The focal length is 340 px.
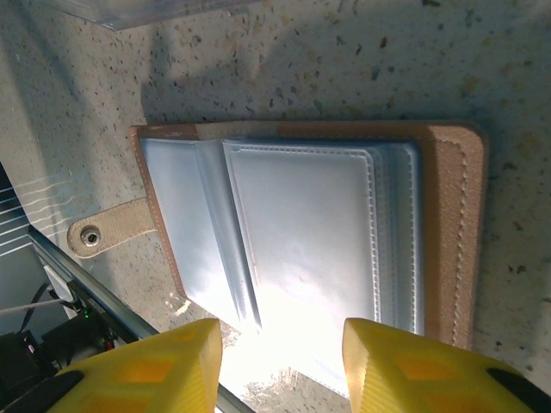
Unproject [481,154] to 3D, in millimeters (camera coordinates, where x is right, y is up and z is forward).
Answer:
(41, 11, 68)

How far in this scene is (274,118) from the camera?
0.112 metres

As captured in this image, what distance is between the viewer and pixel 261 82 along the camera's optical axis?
10.9cm

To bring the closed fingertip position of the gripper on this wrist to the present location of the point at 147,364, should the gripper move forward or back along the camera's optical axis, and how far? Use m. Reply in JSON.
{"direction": "back", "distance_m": 0.023}

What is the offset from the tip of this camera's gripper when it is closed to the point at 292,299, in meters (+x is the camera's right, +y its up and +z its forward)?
(0.004, 0.001, 0.032)

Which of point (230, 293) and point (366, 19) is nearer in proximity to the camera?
point (366, 19)

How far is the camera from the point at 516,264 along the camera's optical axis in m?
0.079

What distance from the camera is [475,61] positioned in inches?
2.71

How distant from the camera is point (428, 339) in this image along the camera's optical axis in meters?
0.075

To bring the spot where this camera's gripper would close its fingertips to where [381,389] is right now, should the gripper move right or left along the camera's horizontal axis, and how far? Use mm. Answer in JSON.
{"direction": "right", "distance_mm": 18}

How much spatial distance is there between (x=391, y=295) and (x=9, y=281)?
29.99 inches

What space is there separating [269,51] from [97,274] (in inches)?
14.18

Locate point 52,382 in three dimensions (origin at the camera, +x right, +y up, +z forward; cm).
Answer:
(-4.0, -3.1, 6.0)

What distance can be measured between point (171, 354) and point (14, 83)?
346 mm

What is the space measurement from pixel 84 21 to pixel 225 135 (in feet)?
0.373

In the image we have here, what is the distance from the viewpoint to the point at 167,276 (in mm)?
233

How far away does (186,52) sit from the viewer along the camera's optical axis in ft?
0.419

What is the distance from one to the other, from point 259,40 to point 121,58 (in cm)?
9.2

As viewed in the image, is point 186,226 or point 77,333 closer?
point 186,226

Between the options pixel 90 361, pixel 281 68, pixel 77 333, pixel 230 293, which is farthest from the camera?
pixel 77 333

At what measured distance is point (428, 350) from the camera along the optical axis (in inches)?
2.75

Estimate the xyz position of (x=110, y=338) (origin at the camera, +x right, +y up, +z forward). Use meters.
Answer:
(-0.207, -0.160, 0.417)

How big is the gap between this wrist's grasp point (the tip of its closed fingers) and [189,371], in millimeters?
34

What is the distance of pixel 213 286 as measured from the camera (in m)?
0.167

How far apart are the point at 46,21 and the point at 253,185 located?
0.625ft

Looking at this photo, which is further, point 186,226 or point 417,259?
point 186,226

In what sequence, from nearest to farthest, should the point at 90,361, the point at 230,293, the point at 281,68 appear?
the point at 90,361 → the point at 281,68 → the point at 230,293
